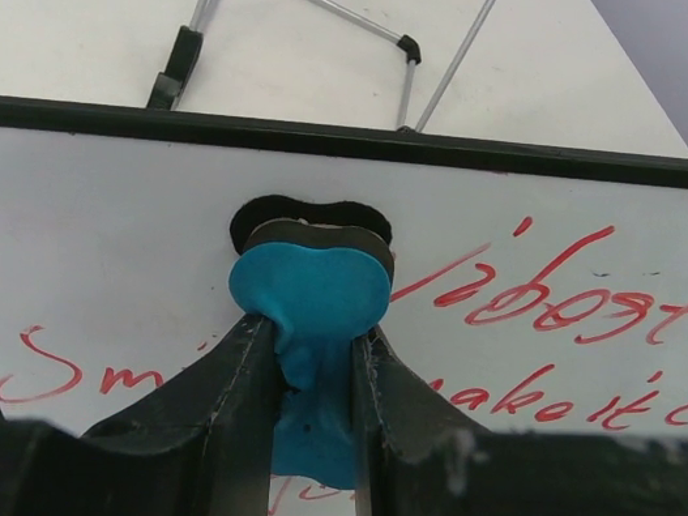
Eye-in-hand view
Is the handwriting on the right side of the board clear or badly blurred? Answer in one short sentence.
The handwriting on the right is fairly clear.
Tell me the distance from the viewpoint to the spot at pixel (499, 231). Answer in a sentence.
The range from the camera to the spot at pixel (499, 231) is 13.5 cm.
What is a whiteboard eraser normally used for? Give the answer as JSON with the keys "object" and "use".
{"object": "whiteboard eraser", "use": "wiping marker writing off a whiteboard"}
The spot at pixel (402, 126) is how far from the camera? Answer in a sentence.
The distance from the camera to the spot at pixel (402, 126) comes out to 37.7 cm.
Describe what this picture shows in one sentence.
A dark gripper holds a blue eraser with rounded ends against a whiteboard that has red handwriting on it.
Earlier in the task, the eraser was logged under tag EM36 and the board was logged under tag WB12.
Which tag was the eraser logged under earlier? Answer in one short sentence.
The eraser was logged under tag EM36.
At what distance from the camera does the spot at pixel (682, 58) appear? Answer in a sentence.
From the lens, the spot at pixel (682, 58) is about 56.9 cm away.
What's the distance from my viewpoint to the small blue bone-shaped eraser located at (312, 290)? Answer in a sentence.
The distance from the camera to the small blue bone-shaped eraser located at (312, 290) is 12.2 cm.
